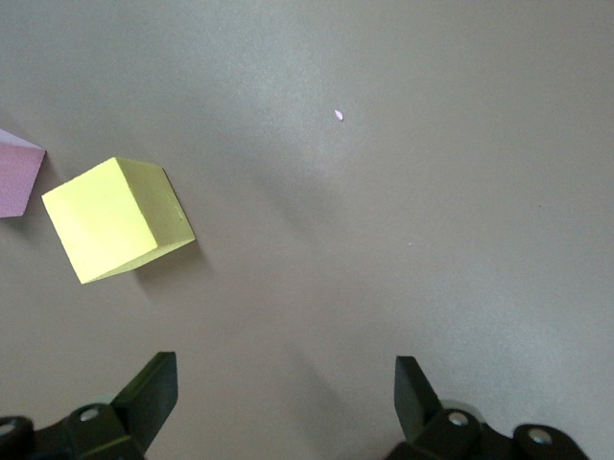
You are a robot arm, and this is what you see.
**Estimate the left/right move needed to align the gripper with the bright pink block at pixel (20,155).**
Left 20.8 cm

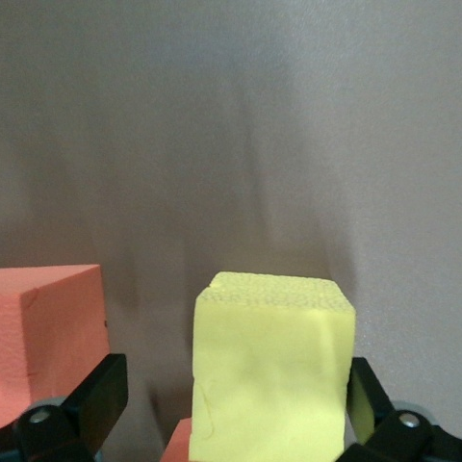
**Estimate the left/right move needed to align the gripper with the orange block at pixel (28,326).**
Left 7.6 cm

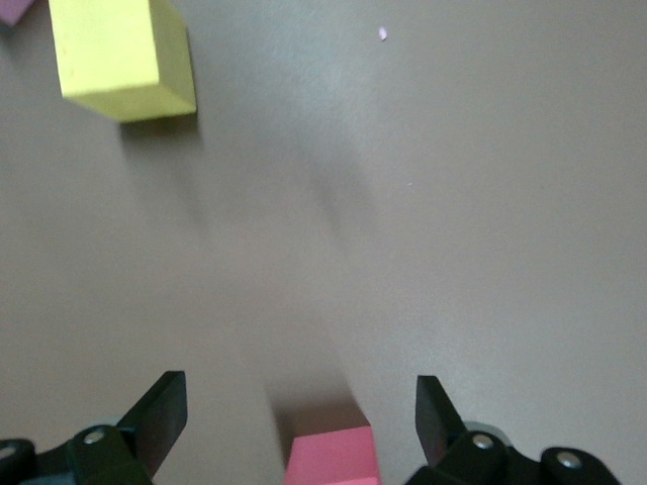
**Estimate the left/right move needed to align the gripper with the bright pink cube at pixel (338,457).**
Right 1.8 cm

